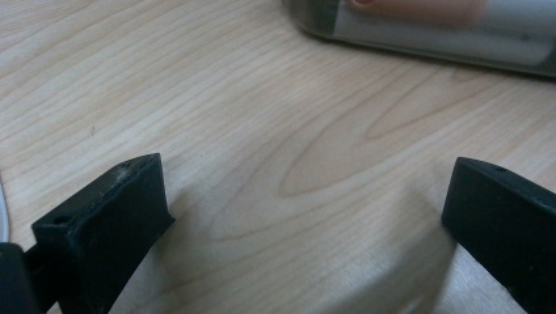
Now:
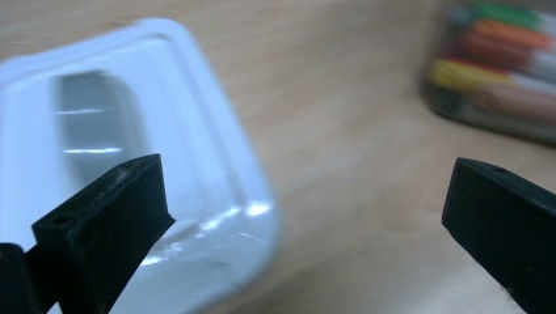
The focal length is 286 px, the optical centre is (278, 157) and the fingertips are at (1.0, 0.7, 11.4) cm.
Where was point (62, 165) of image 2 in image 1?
out of view
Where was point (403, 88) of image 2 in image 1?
[261, 3]
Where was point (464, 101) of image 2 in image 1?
[342, 7]
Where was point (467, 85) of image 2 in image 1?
out of view
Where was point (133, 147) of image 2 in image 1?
out of view
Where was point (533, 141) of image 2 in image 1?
[441, 63]
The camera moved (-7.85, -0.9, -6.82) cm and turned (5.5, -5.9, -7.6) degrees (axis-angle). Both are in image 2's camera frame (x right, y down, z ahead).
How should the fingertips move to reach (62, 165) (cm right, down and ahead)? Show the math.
Same point in image 1: out of view, so can't triangulate
Estimated depth ≈ 19.3 cm
Right of the camera ≈ -14.8 cm
Down from the camera ≈ 0.6 cm
Offset = (right, down, depth) - fingertips = (-14.8, 0.6, 19.3) - (1.0, 0.7, 11.4) = (-15.8, -0.1, 7.9) cm
Between the fingers? no
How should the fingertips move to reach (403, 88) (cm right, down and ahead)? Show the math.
Same point in image 1: (261, 3)
Lens distortion: small
Corrected for the turn = (261, 3) rotated by (-5.5, 5.9, 7.6) degrees = (308, 37)
Shift in x = 308 - 403 = -95 px
Pixels from centre = 308 - 278 = 30 px
Depth = (focal length * move right - pixels from centre * move ahead) / shift = (286 * (-7.85) - 30 * (-6.82)) / (-95) = (-2245.1 - (-204.6)) / (-95) = -2040.5 / (-95) = 21.5 cm
Right of the camera = (x - centre x) * depth / focal length = (403 - 278) * 21.5 / 286 = 9.4 cm
Down from the camera = (y - centre y) * depth / focal length = (88 - 157) * 21.5 / 286 = -5.2 cm
Offset = (right, down, depth) - fingertips = (9.4, -5.2, 21.5) - (1.0, 0.7, 11.4) = (8.4, -5.9, 10.1) cm
Between the fingers? no
